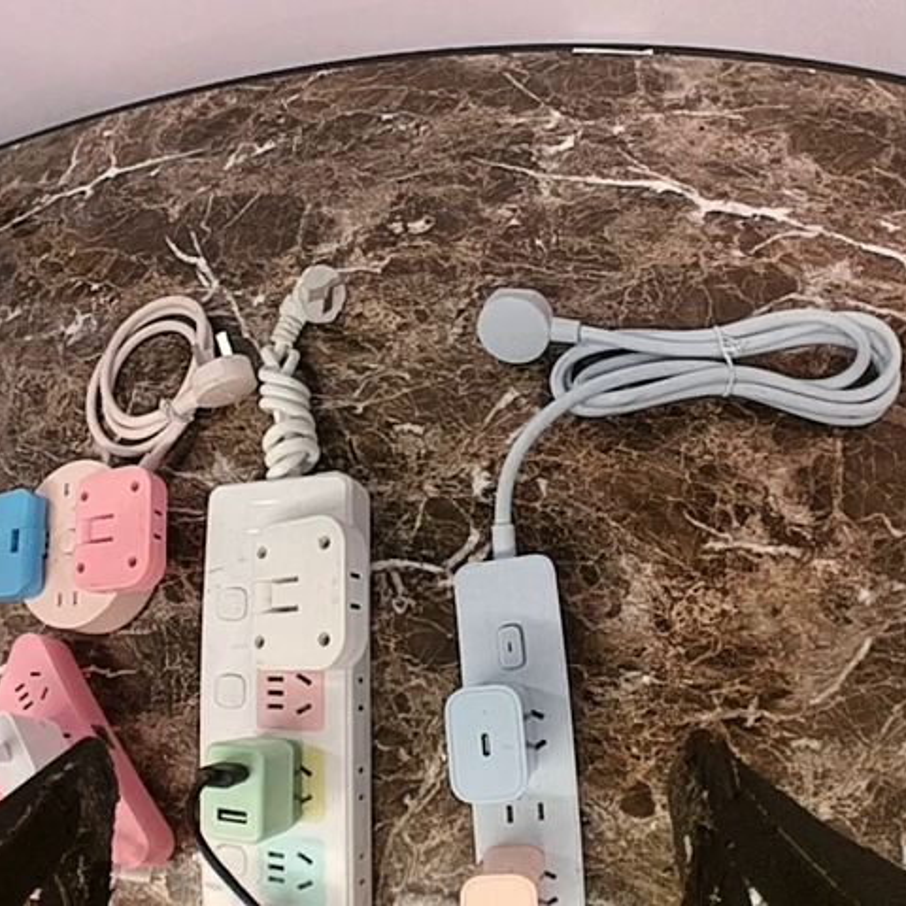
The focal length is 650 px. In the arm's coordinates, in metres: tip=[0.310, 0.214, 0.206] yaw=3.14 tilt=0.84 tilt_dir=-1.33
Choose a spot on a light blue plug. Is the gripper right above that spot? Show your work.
Light blue plug: pixel (12, 523)
Where the gripper would land: (491, 728)
Gap right in the picture ≈ -0.277 m
Gap up in the picture ≈ 0.098 m
Picture right, in the arm's axes = (cos(yaw), sin(yaw)) = (cos(3.14), sin(3.14)) = (-1.000, 0.002)
Picture up, in the arm's axes = (-sin(yaw), cos(yaw)) = (-0.002, -1.000)
Move = gap right × picture right + gap up × picture up = -0.277 × (-1.000, 0.002) + 0.098 × (-0.002, -1.000) = (0.277, -0.099) m
Target = tip + move = (0.310, 0.214) + (0.277, -0.099) = (0.587, 0.115) m
Length of the move = √(0.277² + (-0.099)²) = 0.294 m
Lined up (within 0.02 m)? 0.294 ≥ 0.02, so no
